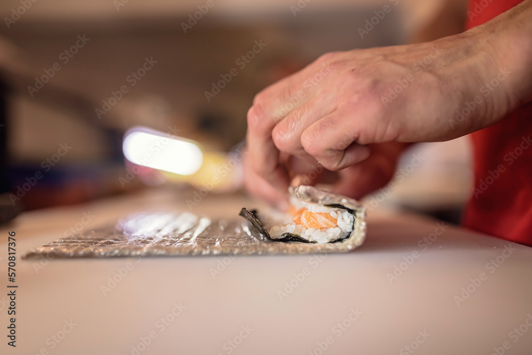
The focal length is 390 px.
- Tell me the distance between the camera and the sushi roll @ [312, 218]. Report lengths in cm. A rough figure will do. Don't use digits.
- twenty-four centimetres
